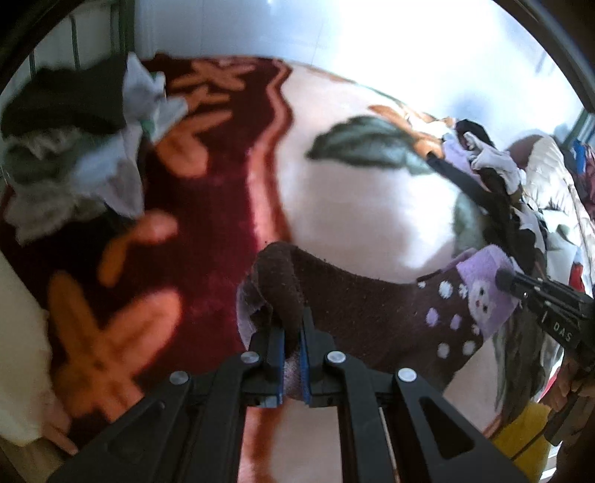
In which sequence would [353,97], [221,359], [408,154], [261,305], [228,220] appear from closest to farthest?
[261,305] < [221,359] < [228,220] < [408,154] < [353,97]

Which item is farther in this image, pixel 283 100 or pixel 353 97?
pixel 353 97

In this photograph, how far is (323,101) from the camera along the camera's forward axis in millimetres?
323

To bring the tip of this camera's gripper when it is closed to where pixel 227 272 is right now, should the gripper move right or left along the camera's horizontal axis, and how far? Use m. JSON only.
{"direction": "left", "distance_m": 0.045}

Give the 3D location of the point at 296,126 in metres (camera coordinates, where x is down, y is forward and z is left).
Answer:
(-0.161, 0.256, -0.010)

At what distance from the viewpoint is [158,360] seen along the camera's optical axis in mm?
126

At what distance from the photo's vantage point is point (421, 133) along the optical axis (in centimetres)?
37.1

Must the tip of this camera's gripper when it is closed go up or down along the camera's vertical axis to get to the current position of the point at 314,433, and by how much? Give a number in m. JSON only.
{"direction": "down", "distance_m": 0.096}

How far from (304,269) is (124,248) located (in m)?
0.143

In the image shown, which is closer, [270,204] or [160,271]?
[160,271]

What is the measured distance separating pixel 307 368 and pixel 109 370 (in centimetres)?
14.6

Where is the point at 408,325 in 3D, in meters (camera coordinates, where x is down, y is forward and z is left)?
(0.052, 0.144, -0.087)

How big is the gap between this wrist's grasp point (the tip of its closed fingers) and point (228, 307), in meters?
0.047

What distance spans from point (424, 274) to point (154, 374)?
0.791ft

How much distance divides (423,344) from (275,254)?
0.130 meters

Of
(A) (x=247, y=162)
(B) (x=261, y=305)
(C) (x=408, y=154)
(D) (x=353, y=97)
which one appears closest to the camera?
(B) (x=261, y=305)

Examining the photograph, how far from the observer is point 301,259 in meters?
0.132

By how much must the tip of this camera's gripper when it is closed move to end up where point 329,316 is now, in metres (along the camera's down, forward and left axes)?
(0.003, 0.000, -0.024)

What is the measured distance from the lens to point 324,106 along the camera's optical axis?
31.2cm

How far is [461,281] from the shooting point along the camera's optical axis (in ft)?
0.544

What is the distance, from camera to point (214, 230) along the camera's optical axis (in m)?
0.170

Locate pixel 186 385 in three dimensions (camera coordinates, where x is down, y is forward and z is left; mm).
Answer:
(43, 61, 34)

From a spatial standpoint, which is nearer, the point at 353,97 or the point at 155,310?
the point at 155,310

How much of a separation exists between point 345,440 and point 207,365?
11.6 centimetres

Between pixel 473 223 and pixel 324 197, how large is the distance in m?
0.224

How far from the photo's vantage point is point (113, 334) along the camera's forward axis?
0.400ft

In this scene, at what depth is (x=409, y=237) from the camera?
0.659 ft
